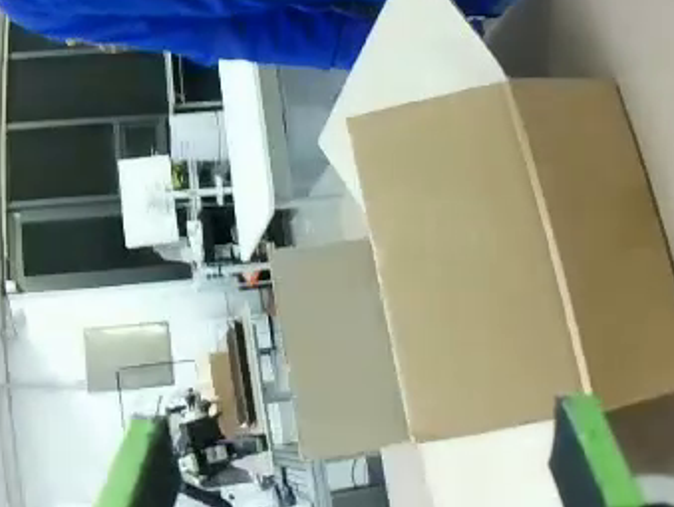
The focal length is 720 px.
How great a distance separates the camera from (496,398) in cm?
50.7

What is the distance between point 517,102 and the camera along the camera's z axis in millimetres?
494

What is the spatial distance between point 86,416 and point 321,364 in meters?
4.86

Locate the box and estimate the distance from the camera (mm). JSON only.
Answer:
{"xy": [529, 257], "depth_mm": 502}

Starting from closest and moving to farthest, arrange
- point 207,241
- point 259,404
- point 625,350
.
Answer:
point 625,350, point 259,404, point 207,241

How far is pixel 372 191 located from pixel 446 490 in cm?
34.0

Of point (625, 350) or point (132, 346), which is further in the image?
point (132, 346)

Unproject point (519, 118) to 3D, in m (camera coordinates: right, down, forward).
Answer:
(0.130, -0.095, 0.493)

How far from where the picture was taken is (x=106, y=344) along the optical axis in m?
5.24

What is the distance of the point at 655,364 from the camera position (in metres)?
0.47

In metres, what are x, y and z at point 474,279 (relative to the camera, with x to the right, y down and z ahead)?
(0.101, 0.019, 0.522)

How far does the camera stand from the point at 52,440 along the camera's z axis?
5067mm

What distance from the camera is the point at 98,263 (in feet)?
17.34

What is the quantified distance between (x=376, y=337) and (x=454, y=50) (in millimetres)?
362

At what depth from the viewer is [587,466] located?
0.385ft

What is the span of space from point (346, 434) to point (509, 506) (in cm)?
25.1

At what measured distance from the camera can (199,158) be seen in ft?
16.35

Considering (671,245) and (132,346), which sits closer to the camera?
(671,245)
